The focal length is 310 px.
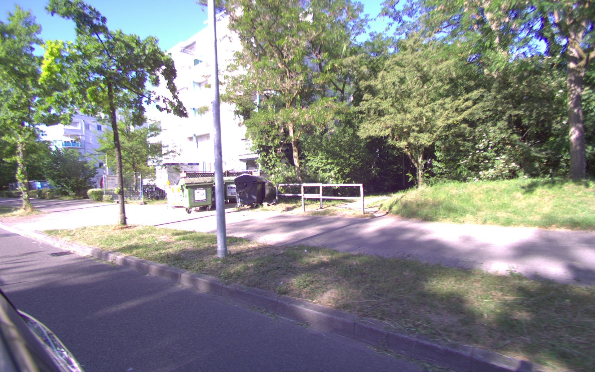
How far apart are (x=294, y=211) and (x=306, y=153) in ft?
23.0

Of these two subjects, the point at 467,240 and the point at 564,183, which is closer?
the point at 467,240

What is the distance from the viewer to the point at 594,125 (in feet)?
36.1

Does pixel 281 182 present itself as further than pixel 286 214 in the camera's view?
Yes

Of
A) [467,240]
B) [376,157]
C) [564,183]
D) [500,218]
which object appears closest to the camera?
[467,240]

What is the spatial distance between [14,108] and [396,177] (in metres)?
22.1

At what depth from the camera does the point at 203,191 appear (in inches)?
519

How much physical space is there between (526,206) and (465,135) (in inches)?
350

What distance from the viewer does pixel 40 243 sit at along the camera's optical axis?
28.3ft

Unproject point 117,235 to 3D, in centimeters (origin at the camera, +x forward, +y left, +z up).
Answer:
(806, 458, -129)

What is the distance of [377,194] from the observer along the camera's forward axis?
1961cm

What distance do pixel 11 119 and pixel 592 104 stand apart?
2614 cm

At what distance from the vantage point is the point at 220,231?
8582mm

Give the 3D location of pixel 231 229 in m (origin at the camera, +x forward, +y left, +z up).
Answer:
(8.73, 1.73, -1.22)

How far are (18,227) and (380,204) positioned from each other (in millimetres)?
14195

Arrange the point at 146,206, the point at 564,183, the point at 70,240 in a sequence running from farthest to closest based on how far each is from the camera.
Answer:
1. the point at 146,206
2. the point at 564,183
3. the point at 70,240

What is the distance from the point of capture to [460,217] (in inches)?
318

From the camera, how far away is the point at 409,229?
293 inches

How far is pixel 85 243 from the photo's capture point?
24.6 ft

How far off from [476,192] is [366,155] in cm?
917

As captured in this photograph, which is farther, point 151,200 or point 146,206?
point 151,200

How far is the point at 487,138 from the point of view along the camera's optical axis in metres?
13.7

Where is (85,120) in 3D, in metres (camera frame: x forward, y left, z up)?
(68.22, 45.79, 13.90)
